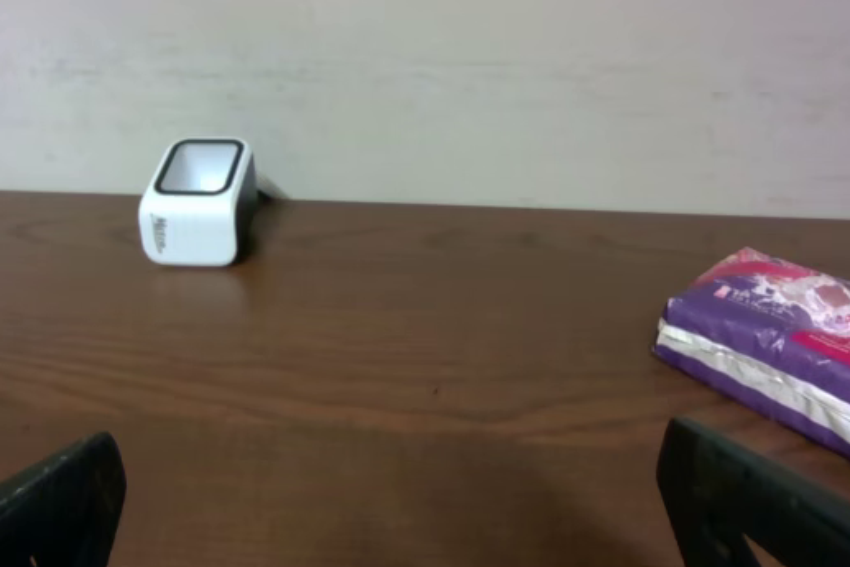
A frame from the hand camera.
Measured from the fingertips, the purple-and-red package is 0.323 m away.
